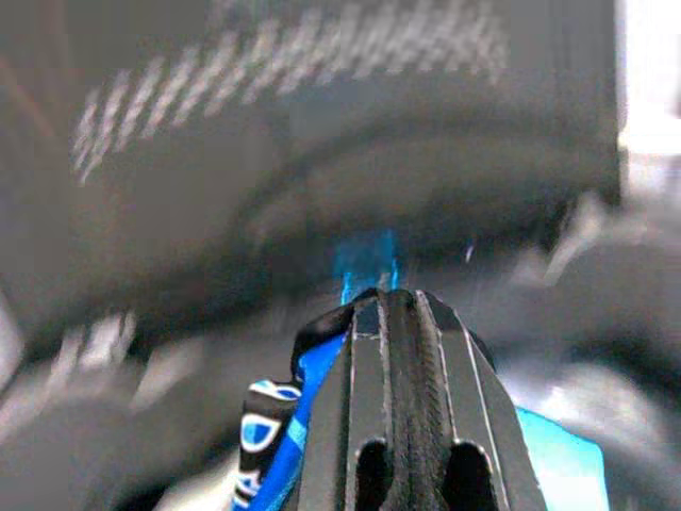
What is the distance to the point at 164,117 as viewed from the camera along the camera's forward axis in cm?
27.0

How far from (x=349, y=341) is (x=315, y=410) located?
1.7cm

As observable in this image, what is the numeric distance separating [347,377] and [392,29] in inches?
10.34

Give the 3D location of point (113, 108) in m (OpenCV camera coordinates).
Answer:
(-0.141, -0.089, 0.263)

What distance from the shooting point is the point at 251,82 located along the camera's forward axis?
10.75 inches

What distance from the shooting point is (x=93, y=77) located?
0.255 m

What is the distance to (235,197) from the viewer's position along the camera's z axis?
29.2cm

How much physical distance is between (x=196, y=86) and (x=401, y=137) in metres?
0.138

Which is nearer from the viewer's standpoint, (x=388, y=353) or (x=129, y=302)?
(x=388, y=353)

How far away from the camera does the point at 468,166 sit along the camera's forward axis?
12.61 inches

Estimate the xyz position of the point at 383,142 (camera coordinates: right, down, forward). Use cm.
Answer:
(2.7, -7.8, 30.1)

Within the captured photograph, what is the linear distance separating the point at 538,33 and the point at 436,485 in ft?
1.017

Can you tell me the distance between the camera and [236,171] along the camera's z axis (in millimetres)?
286

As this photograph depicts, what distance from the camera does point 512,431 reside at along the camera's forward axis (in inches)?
2.60

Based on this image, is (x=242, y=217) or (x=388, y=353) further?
(x=242, y=217)

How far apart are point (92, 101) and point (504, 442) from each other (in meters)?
0.289

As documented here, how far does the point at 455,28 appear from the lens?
0.927 feet

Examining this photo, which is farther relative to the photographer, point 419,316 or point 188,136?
point 188,136

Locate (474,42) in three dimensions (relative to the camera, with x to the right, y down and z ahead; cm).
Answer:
(8.6, -14.2, 28.8)

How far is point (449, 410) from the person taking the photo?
6.9 centimetres

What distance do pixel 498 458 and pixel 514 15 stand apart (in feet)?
0.985
